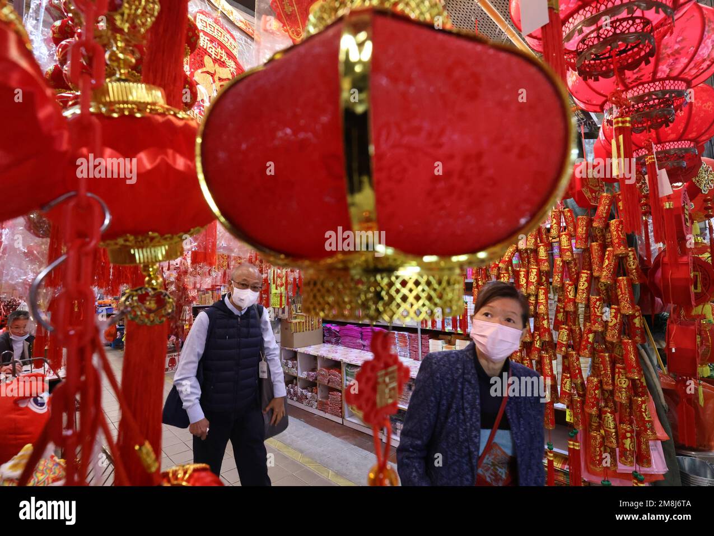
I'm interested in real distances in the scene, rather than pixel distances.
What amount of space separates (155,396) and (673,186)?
107 inches

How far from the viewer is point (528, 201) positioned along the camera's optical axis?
0.30 meters

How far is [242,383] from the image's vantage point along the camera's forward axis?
6.38 feet

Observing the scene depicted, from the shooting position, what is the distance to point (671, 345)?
178 cm

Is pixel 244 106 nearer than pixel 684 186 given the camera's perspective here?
Yes

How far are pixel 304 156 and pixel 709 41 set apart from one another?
183 centimetres

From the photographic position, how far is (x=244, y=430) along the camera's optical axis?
197 centimetres

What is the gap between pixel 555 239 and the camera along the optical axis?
205cm

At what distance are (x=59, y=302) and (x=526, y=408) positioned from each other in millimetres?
1252

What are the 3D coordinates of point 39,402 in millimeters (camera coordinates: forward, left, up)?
(1214, 1113, -470)

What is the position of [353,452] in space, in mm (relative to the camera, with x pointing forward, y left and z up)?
(3291, 33, -1739)

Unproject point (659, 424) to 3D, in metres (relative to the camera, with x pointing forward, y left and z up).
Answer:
(1.83, -1.58, -0.82)

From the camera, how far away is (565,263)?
2.02 m

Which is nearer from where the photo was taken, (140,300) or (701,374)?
(140,300)

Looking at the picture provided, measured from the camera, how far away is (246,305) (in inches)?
78.4

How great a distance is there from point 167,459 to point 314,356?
1.94 m

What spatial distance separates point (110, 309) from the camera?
21.7ft

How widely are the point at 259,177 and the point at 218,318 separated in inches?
72.0

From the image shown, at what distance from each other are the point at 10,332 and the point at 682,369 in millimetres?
4135

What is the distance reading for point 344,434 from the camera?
3.66 m
